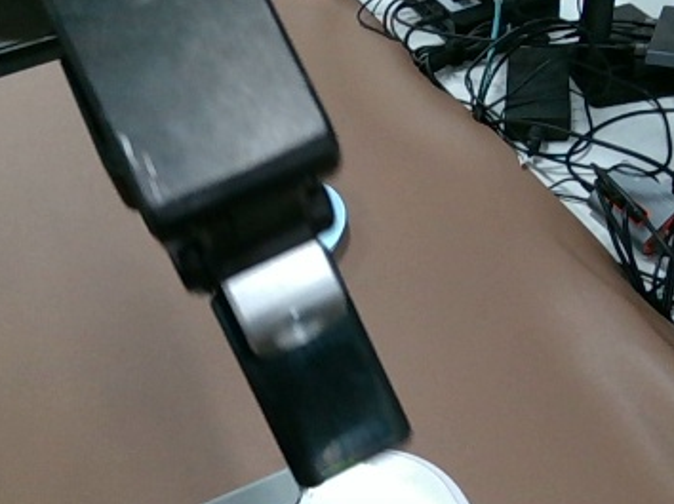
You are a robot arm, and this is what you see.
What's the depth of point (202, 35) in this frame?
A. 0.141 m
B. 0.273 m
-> A
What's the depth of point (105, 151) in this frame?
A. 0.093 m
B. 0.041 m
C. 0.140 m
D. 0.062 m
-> C
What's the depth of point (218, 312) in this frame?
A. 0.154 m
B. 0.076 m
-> A
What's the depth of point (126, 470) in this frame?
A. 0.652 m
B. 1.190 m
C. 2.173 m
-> A
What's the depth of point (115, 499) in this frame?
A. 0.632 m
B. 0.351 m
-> A
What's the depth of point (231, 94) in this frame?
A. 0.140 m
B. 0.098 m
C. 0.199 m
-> A
